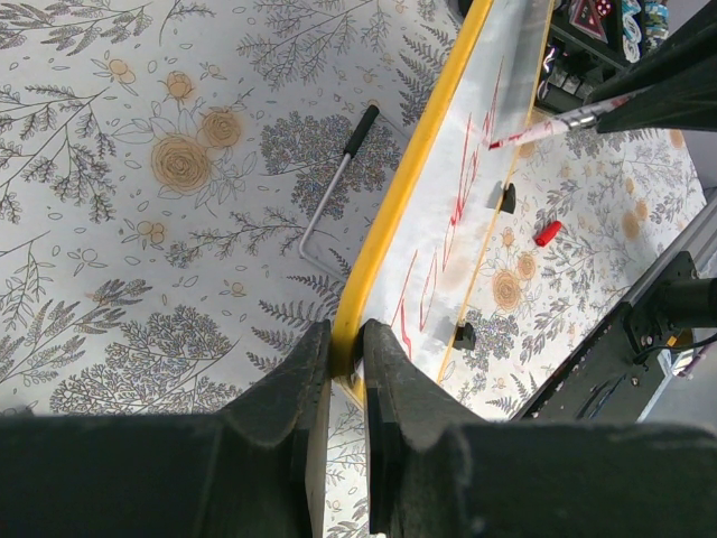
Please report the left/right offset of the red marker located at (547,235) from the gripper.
Right by 20.4 cm.
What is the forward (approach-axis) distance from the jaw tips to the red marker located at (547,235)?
~28.4 cm.
